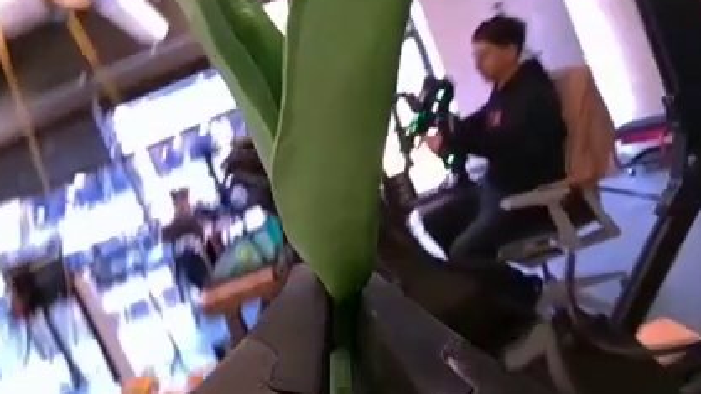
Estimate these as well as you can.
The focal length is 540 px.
depth of the spot at (x=589, y=51) - 4.20 m
the spot at (x=690, y=232) distance from lens - 0.52 m
the spot at (x=2, y=279) to the spot at (x=589, y=51) straight line - 4.48 m
farther from viewpoint the spot at (x=218, y=282) vs the spot at (x=0, y=57) - the spot at (x=0, y=57)
viewer distance to the spot at (x=151, y=114) - 3.58 m
